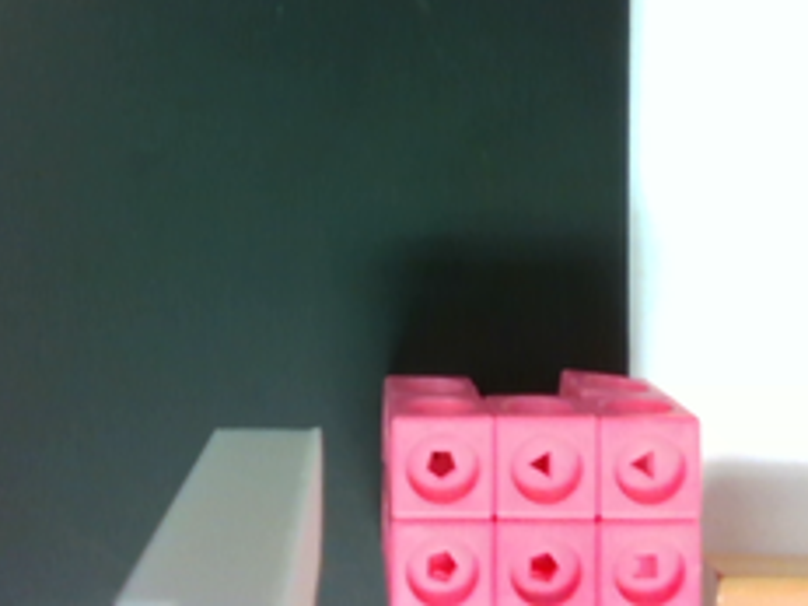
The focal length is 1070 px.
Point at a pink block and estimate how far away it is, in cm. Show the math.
Location: (543, 432)
Edge pixels: (542, 397), (542, 516)
Size in the image = 516 - 397 = 119 px
Actual size ≈ 2.3 cm
Depth = focal length × actual size / size in the image = 1070 × 2.3 / 119 = 20.7 cm
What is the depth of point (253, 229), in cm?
24.1
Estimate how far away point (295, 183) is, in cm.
24.1
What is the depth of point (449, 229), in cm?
24.2
